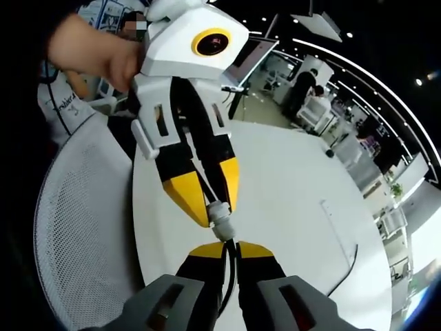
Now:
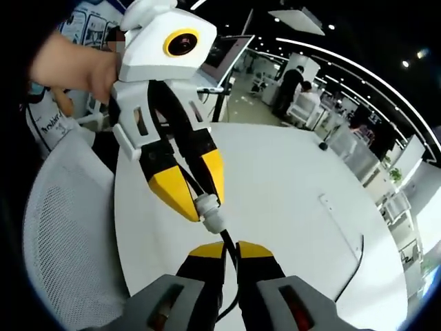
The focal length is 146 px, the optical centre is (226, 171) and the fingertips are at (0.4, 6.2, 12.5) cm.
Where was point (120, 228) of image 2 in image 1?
[138, 216]
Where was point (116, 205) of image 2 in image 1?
[134, 192]
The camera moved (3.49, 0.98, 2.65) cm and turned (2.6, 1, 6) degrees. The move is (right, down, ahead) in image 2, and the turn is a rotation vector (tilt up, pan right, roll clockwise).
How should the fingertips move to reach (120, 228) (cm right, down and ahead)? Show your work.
Same point in image 1: (138, 216)
Lens distortion: too large to triangulate
Estimated depth ≈ 20.9 cm
Right of the camera ≈ -20.5 cm
Down from the camera ≈ 11.0 cm
From the fingertips = (right, down, depth) - fingertips = (-20.5, 11.0, 20.9) - (0.4, 6.2, 12.5) = (-20.9, 4.8, 8.4) cm
Between the fingers? no
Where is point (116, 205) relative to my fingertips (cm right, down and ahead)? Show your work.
Same point in image 1: (134, 192)
Lens distortion: too large to triangulate
Estimated depth ≈ 23.7 cm
Right of the camera ≈ -23.4 cm
Down from the camera ≈ 7.1 cm
From the fingertips = (right, down, depth) - fingertips = (-23.4, 7.1, 23.7) - (0.4, 6.2, 12.5) = (-23.8, 0.9, 11.2) cm
Between the fingers? no
